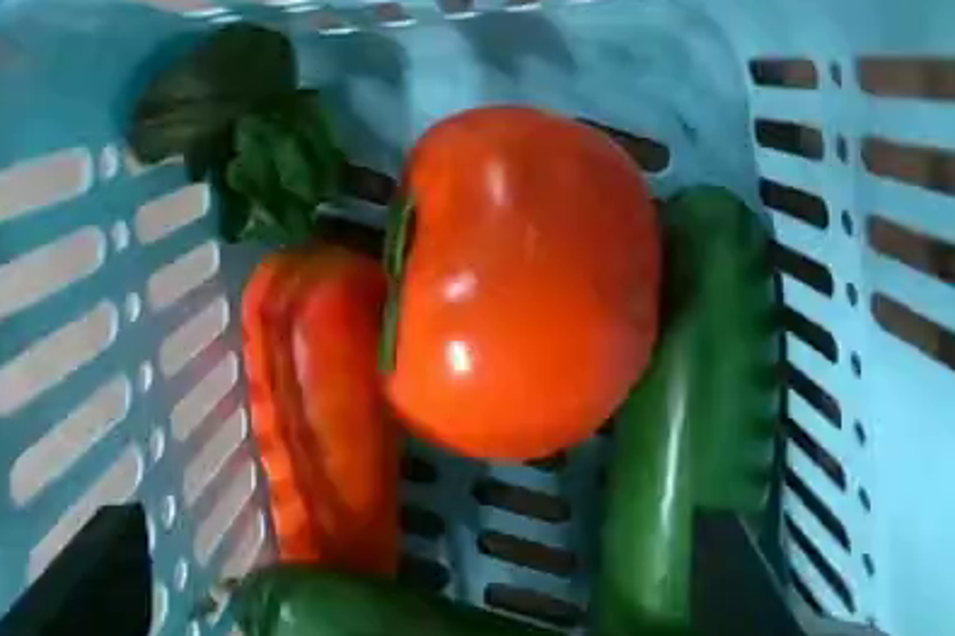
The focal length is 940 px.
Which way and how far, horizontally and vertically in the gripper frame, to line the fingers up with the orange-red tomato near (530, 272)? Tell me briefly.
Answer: Shift 2.0 cm to the right and 3.0 cm up.
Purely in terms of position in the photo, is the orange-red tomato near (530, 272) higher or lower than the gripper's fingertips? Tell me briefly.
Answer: The orange-red tomato near (530, 272) is higher in the photo.
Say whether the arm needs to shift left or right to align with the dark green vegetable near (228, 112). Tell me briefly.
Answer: Pretty sure it's left.
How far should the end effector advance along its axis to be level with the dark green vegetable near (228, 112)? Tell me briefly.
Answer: Estimated 9.0 cm.
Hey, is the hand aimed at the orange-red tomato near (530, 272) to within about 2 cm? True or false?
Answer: false
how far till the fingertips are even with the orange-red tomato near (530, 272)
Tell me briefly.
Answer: About 5.7 cm.
